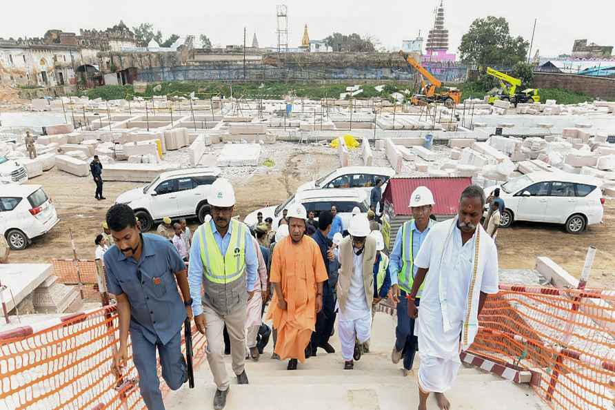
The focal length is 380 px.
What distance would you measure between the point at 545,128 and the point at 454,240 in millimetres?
25042

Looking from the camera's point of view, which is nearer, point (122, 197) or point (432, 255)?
point (432, 255)

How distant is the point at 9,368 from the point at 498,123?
28724mm

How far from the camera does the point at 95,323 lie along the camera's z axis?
3.07 meters

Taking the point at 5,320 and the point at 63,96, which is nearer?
the point at 5,320

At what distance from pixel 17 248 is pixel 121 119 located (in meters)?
19.0

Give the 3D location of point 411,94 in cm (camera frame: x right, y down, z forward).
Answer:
(1205, -1276, 4362)

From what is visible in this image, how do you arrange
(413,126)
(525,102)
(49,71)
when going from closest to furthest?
(413,126), (525,102), (49,71)

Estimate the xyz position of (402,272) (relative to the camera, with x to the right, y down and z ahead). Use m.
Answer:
(0.93, 0.66, 3.69)

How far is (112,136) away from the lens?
20.2 m

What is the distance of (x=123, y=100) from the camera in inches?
1405

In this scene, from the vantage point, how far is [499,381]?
338cm

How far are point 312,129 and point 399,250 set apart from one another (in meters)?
18.8

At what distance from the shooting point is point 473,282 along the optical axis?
103 inches

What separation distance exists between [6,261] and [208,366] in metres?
6.02

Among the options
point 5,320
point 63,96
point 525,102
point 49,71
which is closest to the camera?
point 5,320

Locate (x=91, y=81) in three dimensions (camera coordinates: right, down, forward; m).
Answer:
(-32.11, -18.28, 56.19)

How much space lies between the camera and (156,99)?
40125mm

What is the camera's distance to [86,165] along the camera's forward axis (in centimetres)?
1538

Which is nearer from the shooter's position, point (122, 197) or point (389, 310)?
point (389, 310)

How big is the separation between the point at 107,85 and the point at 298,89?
24.8 meters

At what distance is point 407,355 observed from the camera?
3.75m

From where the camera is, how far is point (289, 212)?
11.9ft
